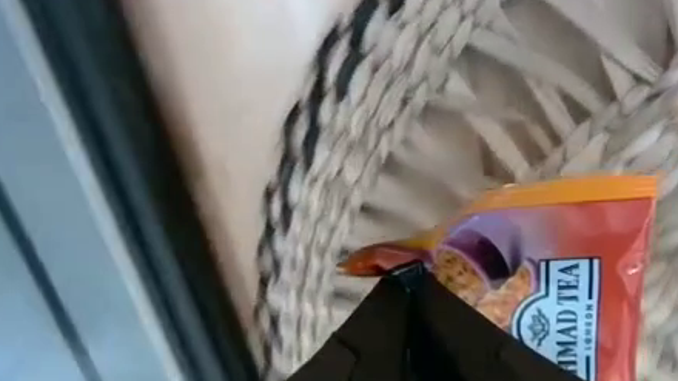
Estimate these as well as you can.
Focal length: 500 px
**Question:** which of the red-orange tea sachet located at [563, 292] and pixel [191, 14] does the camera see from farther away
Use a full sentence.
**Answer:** Checking the red-orange tea sachet located at [563, 292] against pixel [191, 14], the farther from the camera turns out to be pixel [191, 14].

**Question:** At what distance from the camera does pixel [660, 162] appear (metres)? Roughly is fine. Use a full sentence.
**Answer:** The image puts pixel [660, 162] at a depth of 0.11 m.

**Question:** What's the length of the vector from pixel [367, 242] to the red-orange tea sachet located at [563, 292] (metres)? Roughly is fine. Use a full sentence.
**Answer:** The distance of pixel [367, 242] from the red-orange tea sachet located at [563, 292] is about 0.06 m.

